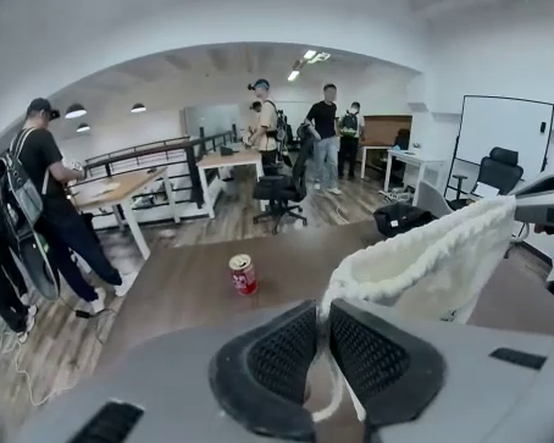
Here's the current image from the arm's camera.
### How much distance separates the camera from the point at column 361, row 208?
About 2421 mm.

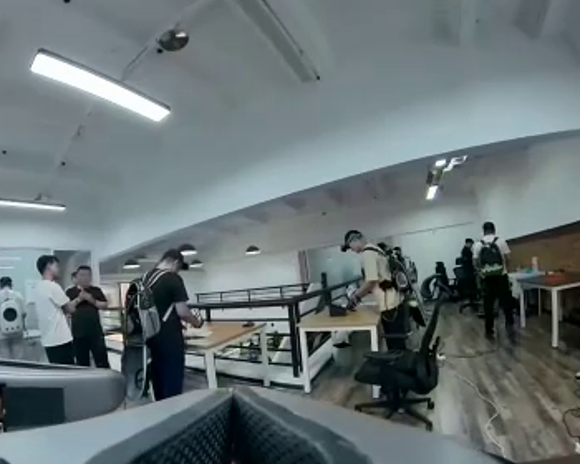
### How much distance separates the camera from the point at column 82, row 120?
About 2548 mm.

